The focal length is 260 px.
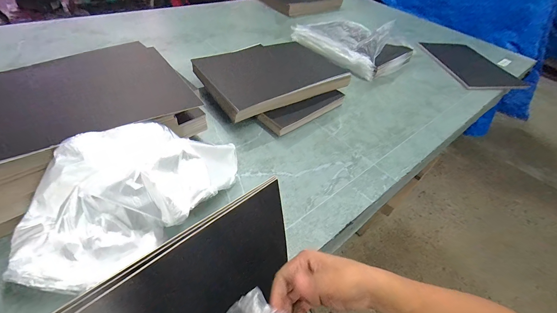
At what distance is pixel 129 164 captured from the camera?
36.9 cm

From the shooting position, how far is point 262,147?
60.5cm

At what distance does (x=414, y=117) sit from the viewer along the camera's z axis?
76.8 centimetres

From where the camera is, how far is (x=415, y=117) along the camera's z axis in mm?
768

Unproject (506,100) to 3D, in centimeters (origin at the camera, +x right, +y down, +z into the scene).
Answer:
(189.4, -46.7, 215.7)

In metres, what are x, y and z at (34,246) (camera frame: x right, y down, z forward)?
(-0.323, 0.119, 0.344)

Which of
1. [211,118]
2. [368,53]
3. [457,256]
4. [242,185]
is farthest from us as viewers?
[457,256]

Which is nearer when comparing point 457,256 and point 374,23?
point 374,23

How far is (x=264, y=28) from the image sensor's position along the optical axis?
1106 millimetres

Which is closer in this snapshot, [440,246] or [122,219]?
[122,219]

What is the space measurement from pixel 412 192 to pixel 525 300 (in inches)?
36.57

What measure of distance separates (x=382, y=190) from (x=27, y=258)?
22.99 inches

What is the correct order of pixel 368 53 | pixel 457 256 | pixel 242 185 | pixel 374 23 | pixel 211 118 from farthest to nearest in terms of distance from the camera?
pixel 457 256
pixel 374 23
pixel 368 53
pixel 211 118
pixel 242 185

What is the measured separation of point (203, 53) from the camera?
3.002 ft

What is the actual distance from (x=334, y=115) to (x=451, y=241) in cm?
141.7

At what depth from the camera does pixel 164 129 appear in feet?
1.442

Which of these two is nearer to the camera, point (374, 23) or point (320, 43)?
point (320, 43)

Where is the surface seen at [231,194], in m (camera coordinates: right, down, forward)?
(-0.092, 0.073, 0.504)

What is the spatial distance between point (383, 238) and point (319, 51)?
1.051 meters

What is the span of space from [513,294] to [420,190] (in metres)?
0.821

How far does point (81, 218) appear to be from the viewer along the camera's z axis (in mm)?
357

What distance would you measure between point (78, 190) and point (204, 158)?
0.176 metres

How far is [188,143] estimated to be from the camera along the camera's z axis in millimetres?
429
